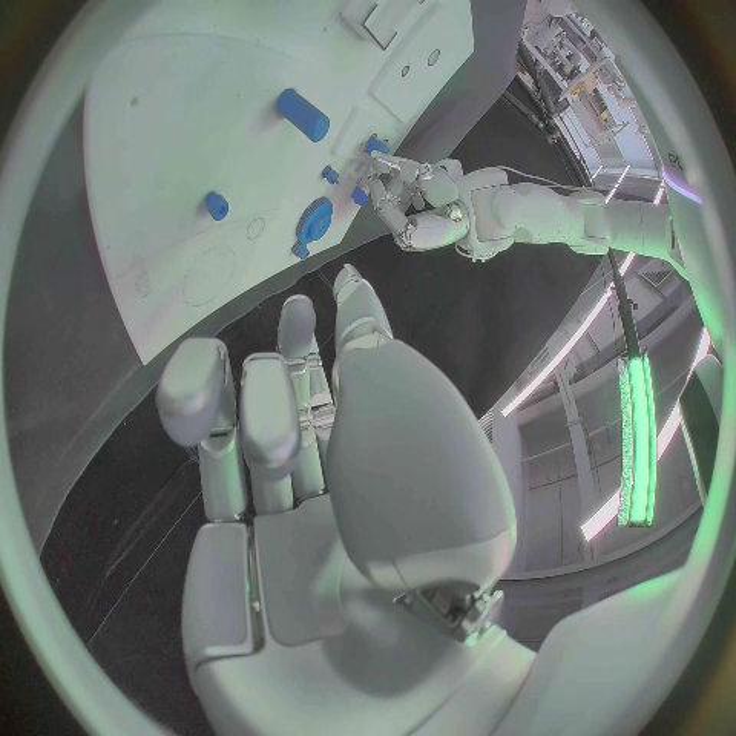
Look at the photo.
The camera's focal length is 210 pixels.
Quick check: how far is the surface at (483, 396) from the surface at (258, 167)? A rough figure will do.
Looks like 1399 millimetres.
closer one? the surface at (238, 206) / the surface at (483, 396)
Closer: the surface at (238, 206)
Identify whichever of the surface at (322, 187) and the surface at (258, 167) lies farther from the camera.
The surface at (322, 187) is the more distant one.
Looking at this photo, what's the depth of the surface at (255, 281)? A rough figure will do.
Roughly 252 millimetres from the viewpoint.
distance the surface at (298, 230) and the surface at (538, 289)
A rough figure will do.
Roughly 1293 millimetres.
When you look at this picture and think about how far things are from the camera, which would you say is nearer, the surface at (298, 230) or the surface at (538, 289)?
Pretty sure it's the surface at (298, 230).
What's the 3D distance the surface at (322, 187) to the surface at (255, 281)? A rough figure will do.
134 millimetres or so.
